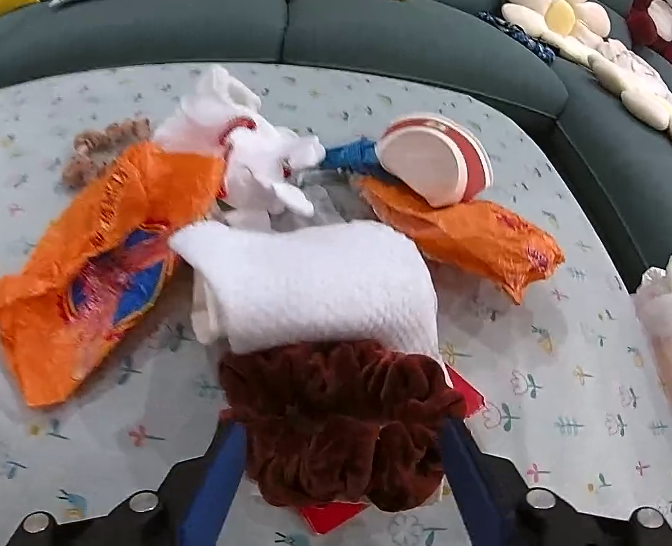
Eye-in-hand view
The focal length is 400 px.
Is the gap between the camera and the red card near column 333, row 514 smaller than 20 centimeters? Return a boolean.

True

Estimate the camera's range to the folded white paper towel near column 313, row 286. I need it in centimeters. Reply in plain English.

The distance from the camera to the folded white paper towel near column 313, row 286 is 13.5 centimeters.

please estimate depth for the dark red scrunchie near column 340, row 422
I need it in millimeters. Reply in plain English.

The range from the camera to the dark red scrunchie near column 340, row 422 is 121 millimeters.

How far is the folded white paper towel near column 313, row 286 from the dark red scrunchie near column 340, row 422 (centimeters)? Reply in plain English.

From the folded white paper towel near column 313, row 286 to the dark red scrunchie near column 340, row 422 it is 4.6 centimeters.

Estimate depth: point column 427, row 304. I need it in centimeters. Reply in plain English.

The z-distance from the camera to point column 427, row 304 is 16.1 centimeters.

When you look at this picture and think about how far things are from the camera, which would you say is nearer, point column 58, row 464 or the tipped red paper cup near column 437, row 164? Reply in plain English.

Of the tipped red paper cup near column 437, row 164 and point column 58, row 464, the one nearer the lens is point column 58, row 464.

